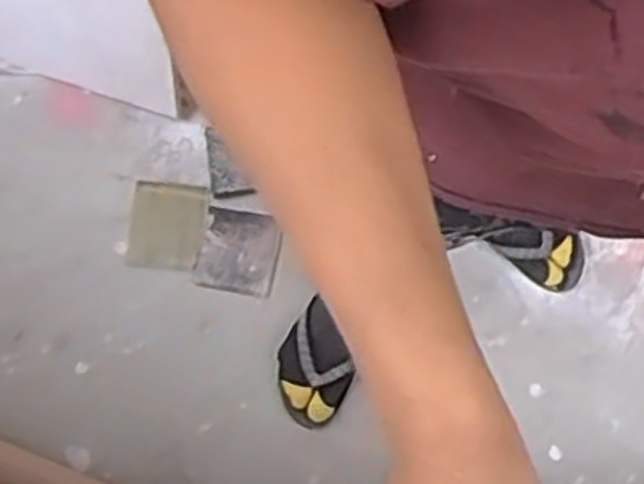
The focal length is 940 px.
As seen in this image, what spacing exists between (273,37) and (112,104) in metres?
1.140

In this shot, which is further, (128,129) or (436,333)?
(128,129)

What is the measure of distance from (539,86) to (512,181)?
0.169 m

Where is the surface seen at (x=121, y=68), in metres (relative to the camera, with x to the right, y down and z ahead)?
(-0.295, -0.256, 1.374)

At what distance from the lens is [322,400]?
1325 mm

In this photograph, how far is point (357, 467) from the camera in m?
1.331

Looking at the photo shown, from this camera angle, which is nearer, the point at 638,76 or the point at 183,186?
the point at 638,76

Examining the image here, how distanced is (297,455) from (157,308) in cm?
29.7

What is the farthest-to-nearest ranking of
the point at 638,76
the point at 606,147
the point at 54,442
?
the point at 54,442 → the point at 606,147 → the point at 638,76

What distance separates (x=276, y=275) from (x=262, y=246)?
0.159ft

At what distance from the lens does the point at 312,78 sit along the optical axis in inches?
14.41

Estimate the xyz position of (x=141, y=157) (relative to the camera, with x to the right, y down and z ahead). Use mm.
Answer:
(-277, -130, 1430)

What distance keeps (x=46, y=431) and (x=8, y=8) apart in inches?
24.30

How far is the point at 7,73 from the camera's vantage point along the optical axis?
146.8 cm

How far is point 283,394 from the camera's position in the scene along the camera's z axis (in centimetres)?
134.8

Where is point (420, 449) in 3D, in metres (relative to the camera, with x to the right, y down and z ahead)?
(0.036, 0.077, 0.347)

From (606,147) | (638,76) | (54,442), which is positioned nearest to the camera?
(638,76)

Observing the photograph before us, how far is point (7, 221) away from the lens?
1.401m

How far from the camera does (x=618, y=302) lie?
139.3 centimetres

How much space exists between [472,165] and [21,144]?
3.464 ft

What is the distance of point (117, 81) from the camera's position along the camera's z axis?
1.405m

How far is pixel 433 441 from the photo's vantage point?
0.345 meters

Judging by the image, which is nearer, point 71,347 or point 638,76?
point 638,76
